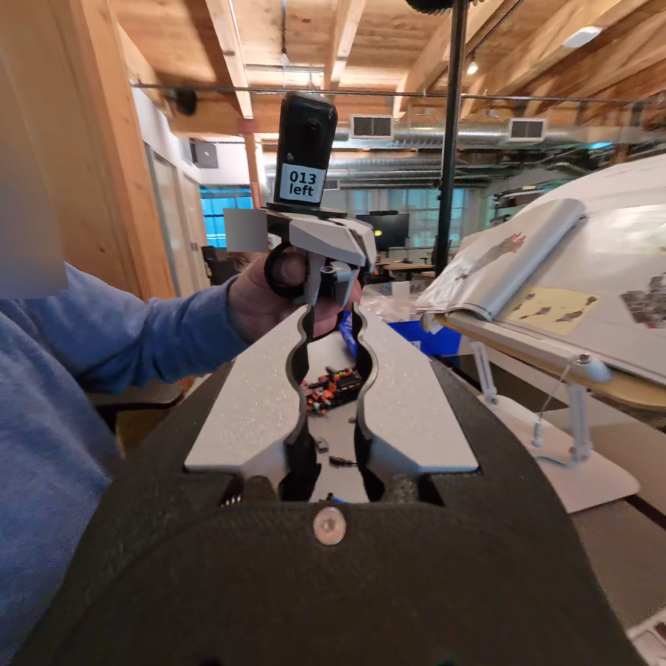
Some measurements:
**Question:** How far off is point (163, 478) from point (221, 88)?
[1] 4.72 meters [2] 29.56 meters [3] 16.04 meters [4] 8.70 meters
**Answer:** 1

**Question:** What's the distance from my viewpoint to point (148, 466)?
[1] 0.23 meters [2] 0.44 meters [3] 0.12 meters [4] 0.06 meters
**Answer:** 4

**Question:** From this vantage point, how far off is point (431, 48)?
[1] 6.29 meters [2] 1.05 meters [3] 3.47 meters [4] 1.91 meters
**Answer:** 3

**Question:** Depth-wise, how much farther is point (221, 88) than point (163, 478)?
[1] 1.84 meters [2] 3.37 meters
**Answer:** 2

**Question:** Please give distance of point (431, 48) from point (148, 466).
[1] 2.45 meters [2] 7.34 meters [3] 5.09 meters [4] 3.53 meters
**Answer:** 3

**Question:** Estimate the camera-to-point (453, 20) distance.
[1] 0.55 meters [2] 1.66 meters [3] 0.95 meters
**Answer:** 3

